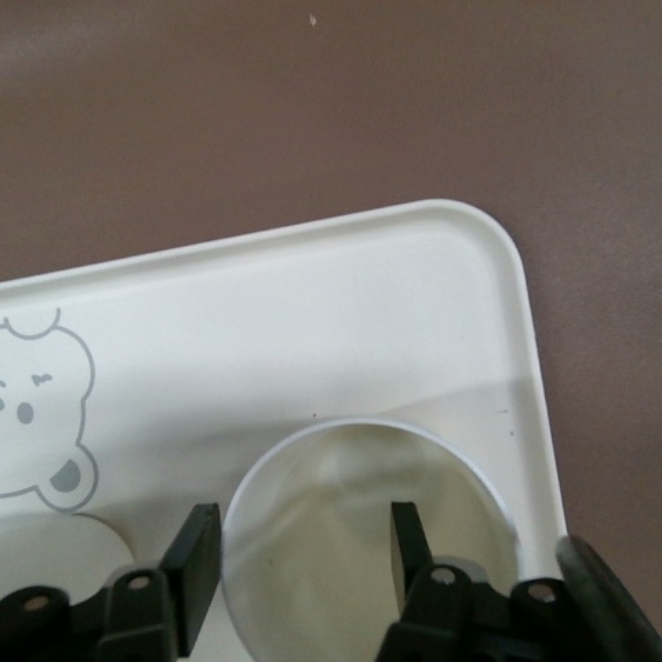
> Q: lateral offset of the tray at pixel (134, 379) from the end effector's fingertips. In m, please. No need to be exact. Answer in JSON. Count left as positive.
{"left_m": 0.08}
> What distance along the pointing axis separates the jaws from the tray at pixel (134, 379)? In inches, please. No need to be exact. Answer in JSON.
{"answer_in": 3}
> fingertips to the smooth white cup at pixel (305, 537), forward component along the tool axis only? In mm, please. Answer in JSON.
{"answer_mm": 22}
